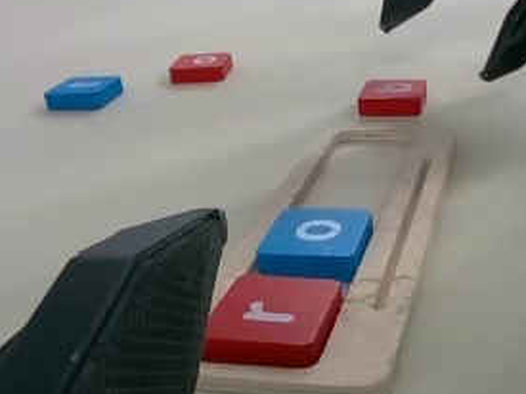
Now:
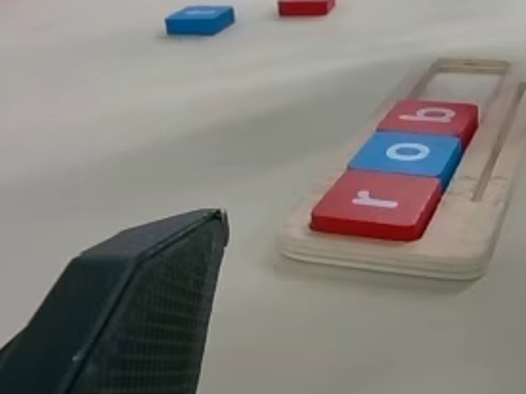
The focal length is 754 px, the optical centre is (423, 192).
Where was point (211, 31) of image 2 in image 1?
[96, 105]
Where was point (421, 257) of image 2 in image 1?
[319, 386]
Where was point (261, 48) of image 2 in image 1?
[151, 123]
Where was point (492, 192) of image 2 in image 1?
[396, 296]
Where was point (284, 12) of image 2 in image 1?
[176, 80]
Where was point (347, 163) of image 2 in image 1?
[240, 266]
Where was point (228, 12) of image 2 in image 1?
[115, 83]
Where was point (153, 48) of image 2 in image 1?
[33, 128]
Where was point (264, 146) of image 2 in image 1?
hidden
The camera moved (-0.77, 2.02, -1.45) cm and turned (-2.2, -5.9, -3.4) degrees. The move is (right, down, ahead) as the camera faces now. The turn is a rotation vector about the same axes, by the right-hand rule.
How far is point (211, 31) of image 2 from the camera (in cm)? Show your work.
In image 1: (96, 105)
Lens distortion: small
With the camera's turn undone = (96, 105) rotated by (2.2, 5.9, 3.4) degrees = (189, 63)
Shift in y = 63 - 31 = 32 px
Pixels from centre = 63 - 192 = -129 px
Depth = (focal length * move down - pixels from centre * move ahead) / shift = (754 * 2.02 - (-129) * (-1.45)) / 32 = (1523.08 - 187.05) / 32 = 1336.03 / 32 = 41.8 cm
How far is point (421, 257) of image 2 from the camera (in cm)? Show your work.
In image 1: (319, 386)
Lens distortion: small
With the camera's turn undone = (319, 386) rotated by (2.2, 5.9, 3.4) degrees = (388, 350)
Shift in y = 350 - 257 = 93 px
Pixels from centre = 350 - 192 = 158 px
Depth = (focal length * move down - pixels from centre * move ahead) / shift = (754 * 2.02 - 158 * (-1.45)) / 93 = (1523.08 - (-229.1)) / 93 = 1752.18 / 93 = 18.8 cm
